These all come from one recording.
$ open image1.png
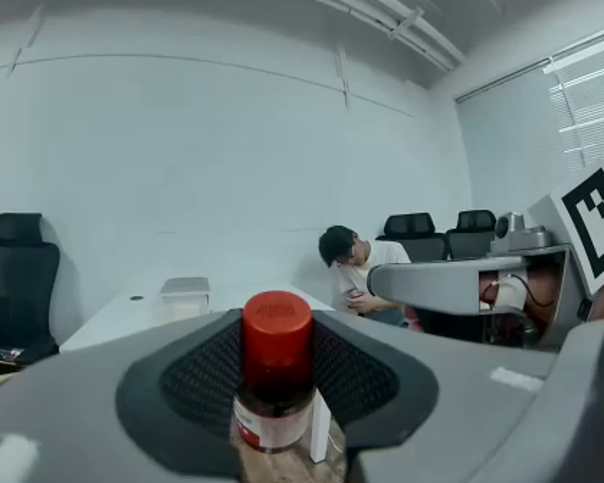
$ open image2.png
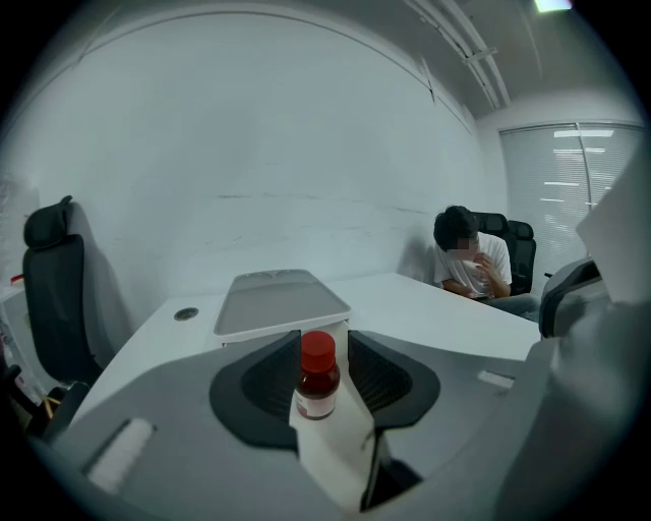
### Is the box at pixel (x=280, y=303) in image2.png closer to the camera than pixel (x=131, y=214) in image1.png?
yep

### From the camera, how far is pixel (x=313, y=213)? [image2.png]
52cm

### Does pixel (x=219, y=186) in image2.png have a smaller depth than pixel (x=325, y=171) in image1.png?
yep

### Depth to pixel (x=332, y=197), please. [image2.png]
54cm

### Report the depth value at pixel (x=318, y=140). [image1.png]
140cm

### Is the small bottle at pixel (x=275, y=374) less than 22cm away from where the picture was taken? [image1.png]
yep

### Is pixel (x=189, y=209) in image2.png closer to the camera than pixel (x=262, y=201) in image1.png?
yep

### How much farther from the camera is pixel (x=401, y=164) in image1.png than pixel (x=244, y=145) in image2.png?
145cm

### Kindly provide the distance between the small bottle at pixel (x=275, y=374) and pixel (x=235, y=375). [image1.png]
2cm

